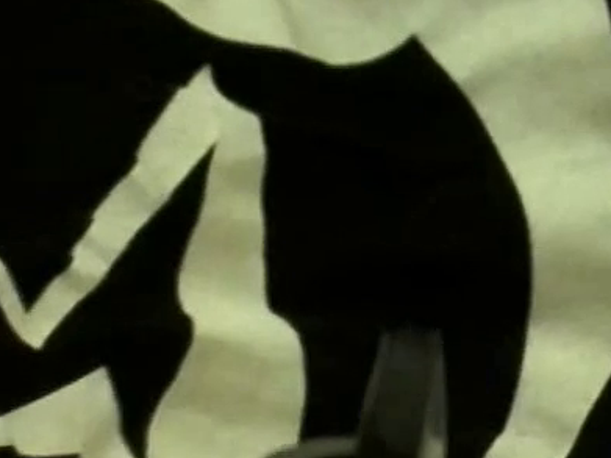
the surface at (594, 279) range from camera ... 0.209m
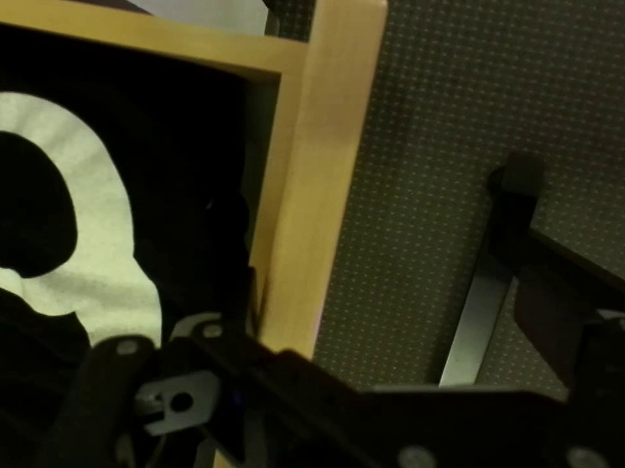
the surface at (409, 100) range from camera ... 1.090m
